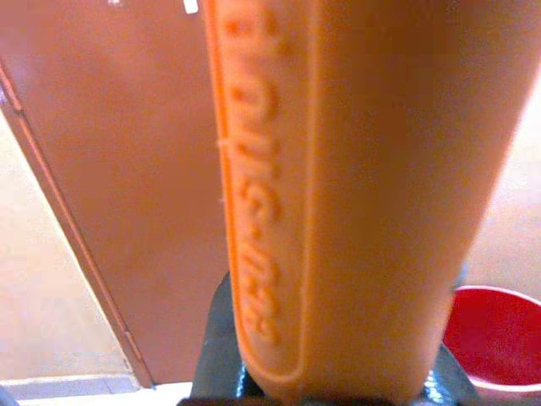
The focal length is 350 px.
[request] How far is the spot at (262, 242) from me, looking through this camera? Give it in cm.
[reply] 6.3
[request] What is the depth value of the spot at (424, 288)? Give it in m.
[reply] 0.059
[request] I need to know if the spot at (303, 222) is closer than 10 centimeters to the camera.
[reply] Yes.
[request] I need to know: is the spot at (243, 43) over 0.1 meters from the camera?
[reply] No.
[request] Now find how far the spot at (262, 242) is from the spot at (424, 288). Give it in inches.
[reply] 1.1
